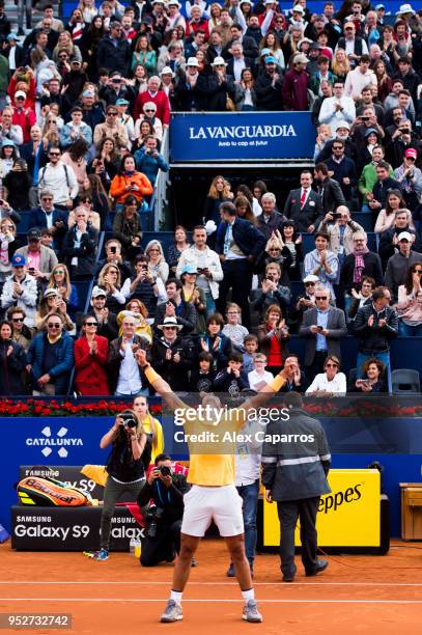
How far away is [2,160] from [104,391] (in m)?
5.89

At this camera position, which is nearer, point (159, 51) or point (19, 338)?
point (19, 338)

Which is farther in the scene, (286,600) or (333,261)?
(333,261)

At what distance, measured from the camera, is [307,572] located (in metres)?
14.6

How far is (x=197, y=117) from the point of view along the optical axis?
25.7 m

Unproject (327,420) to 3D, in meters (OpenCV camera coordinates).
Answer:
(1.49, 1.33, 17.67)

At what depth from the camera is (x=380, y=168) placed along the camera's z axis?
71.0 feet

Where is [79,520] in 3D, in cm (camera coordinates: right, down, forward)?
(-159, 245, 1658)

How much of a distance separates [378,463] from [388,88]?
31.5 feet

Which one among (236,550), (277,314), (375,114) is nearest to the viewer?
(236,550)

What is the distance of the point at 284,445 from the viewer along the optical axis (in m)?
14.3

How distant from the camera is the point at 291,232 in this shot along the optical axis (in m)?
20.8

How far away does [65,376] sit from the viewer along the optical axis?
18.8 m

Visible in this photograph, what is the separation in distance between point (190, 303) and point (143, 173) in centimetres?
403

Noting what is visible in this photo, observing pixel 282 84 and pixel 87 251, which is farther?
pixel 282 84

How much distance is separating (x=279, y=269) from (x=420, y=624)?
8.58 meters

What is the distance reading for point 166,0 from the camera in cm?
2791

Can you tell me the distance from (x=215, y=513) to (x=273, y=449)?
99.2 inches

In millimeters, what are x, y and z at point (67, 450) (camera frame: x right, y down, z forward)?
(-1871, 1742, 17969)

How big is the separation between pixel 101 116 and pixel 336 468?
950cm

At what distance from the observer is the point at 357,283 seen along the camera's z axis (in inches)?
790

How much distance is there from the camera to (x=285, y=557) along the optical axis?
14.1 metres

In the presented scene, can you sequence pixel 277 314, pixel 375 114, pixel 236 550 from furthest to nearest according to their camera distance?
pixel 375 114 > pixel 277 314 > pixel 236 550
